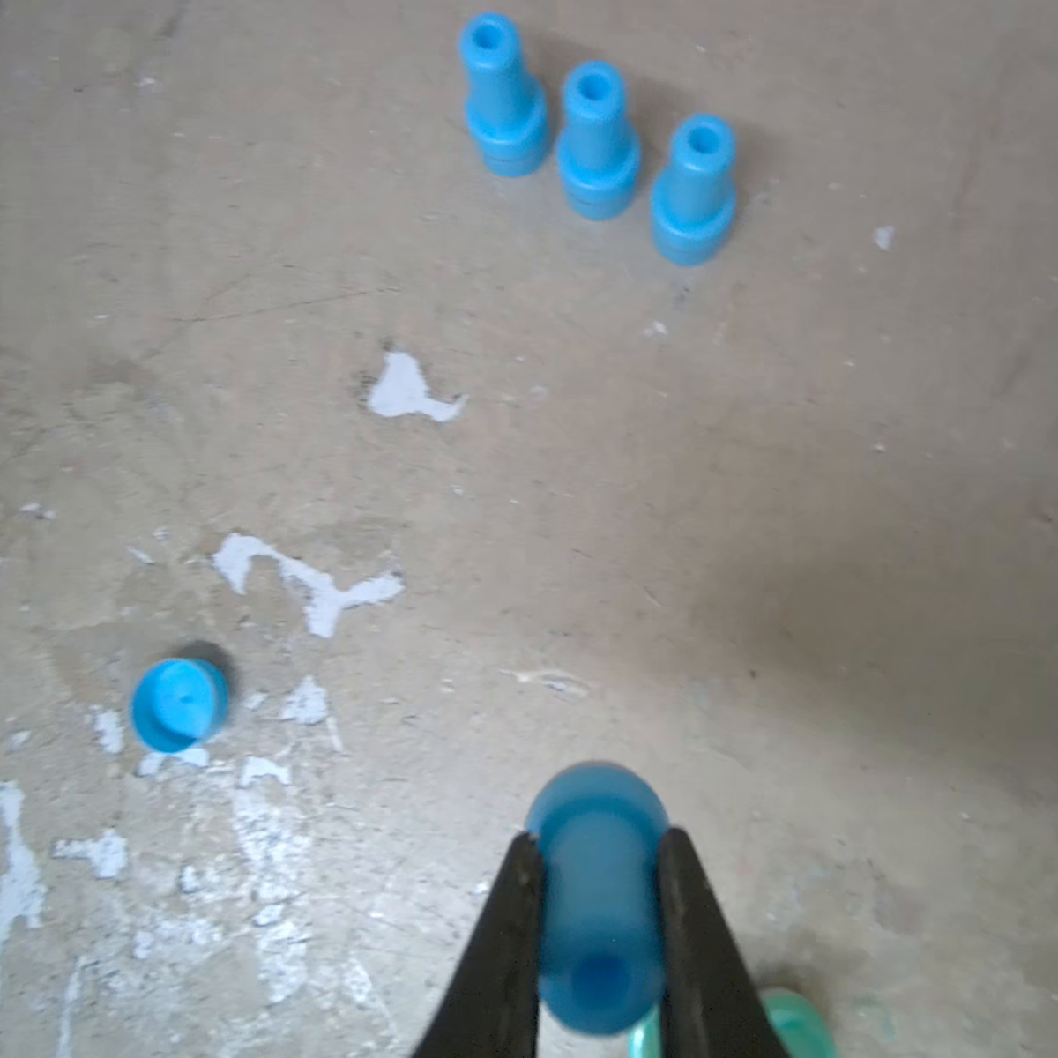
How wide do my fingers need to spread to hold the loose blue cap? I need it in meters. Round it.
Answer:
~0.03 m
I want to know how far the blue stamp at (598, 908) is from the loose blue cap at (176, 705). I need it in meters. Round it.
Answer:
~0.17 m
What's the camera's distance to the blue stamp? I need it in meters. Round it.
Answer:
~0.08 m
